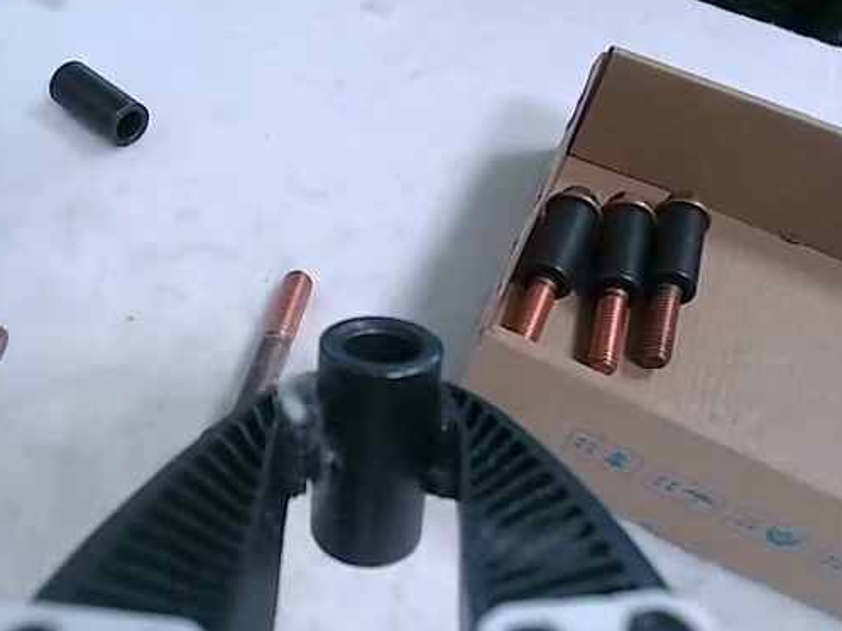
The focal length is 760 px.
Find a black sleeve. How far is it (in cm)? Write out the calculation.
Pixel: (374, 454)
Opposite edges: (365, 566), (386, 318)
Size in pixels = √((386 − 365)² + (566 − 318)²) = 249 px
Actual size ≈ 4.1 cm
Distance = focal length × actual size / size in pixels = 760 × 4.1 / 249 = 12.5 cm
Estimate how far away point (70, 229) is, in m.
0.248
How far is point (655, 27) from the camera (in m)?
0.356
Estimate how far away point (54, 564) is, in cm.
18.6
